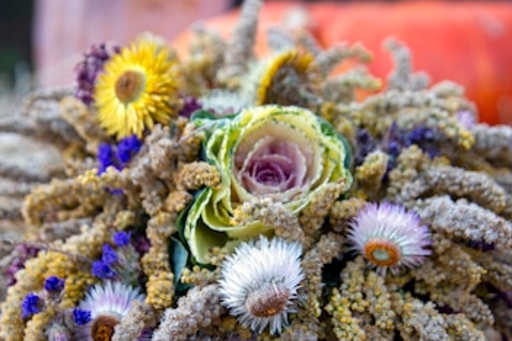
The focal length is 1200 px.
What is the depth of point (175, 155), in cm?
60.4
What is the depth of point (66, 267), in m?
0.596
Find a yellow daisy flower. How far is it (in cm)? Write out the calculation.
Position in the image: (137, 88)
Edge pixels: (114, 134), (161, 42)
Span in the image = √((161 − 114)² + (134 − 42)²) = 103 px
Real span ≈ 5.3 cm
Distance = focal length × real span / span in the image = 1200 × 5.3 / 103 = 61.7 cm
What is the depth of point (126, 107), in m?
0.614
